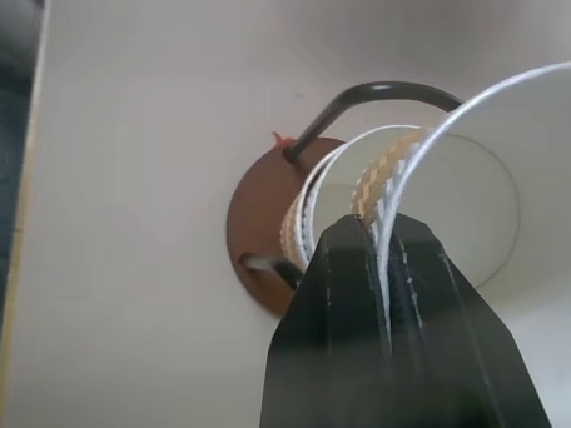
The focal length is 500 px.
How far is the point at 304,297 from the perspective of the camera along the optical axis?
70 millimetres

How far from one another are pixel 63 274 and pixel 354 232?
23.6 cm

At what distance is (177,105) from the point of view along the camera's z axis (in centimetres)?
28.9

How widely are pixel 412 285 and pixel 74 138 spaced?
25.7 cm

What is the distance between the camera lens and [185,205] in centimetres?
28.5

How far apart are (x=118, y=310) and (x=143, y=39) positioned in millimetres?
155

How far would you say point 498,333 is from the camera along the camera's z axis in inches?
2.47

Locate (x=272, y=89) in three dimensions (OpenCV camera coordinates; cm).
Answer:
(-0.8, -7.6, 29.9)

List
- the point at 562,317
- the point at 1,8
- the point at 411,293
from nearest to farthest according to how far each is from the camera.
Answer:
the point at 411,293 → the point at 562,317 → the point at 1,8

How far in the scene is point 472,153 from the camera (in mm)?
132

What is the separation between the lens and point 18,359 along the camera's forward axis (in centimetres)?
26.8

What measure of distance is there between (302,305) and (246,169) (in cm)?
22.8

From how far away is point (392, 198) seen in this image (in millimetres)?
78

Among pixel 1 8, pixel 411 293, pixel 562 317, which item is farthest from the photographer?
pixel 1 8

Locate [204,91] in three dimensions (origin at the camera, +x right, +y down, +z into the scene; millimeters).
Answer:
(-47, -72, 292)

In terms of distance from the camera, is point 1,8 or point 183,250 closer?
point 183,250

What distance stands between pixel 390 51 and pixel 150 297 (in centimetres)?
21.1

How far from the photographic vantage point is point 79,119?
11.06 inches

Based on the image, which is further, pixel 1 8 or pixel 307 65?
pixel 1 8

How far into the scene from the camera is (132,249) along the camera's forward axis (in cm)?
27.9

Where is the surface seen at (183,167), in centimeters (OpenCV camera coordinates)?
(-5.8, -2.7, 28.6)

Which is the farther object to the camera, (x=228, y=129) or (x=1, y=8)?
(x=1, y=8)

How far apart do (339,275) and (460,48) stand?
30.6 cm
